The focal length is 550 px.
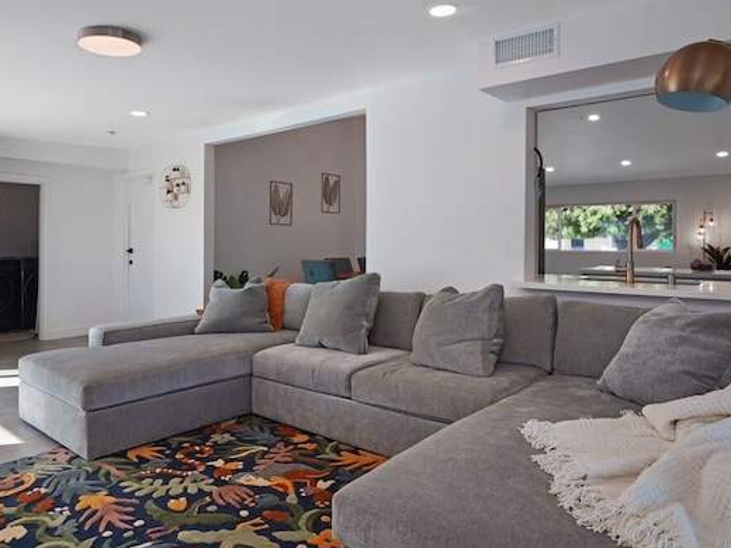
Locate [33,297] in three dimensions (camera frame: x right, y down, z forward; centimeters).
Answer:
(-451, 31, 741)

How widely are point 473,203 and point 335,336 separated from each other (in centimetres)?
132

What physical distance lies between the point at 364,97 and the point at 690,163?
6.26 meters

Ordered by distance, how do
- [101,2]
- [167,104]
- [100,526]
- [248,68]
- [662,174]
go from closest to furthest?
1. [100,526]
2. [101,2]
3. [248,68]
4. [167,104]
5. [662,174]

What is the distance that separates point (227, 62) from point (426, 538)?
3.25 metres

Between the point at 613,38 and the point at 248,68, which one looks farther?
the point at 248,68

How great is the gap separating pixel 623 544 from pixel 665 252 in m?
9.99

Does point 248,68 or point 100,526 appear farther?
point 248,68

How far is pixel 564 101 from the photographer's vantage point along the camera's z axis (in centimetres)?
343

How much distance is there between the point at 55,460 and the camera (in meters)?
2.88

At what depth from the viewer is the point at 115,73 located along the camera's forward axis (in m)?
3.87

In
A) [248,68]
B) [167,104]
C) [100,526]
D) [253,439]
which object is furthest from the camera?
[167,104]

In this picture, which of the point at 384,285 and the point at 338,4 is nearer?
the point at 338,4

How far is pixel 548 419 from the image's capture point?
216 cm

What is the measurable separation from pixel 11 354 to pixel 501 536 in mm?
5963

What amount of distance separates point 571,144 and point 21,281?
7.33 m

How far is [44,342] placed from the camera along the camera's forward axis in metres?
6.50

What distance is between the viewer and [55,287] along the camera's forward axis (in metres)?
6.64

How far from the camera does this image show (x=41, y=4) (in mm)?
2746

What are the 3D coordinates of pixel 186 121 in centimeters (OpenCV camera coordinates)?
(-177, -151, 541)

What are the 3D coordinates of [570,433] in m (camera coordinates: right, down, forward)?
(0.71, 0.55, 1.94)

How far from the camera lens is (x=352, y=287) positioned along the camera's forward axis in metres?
3.66

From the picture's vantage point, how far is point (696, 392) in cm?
219
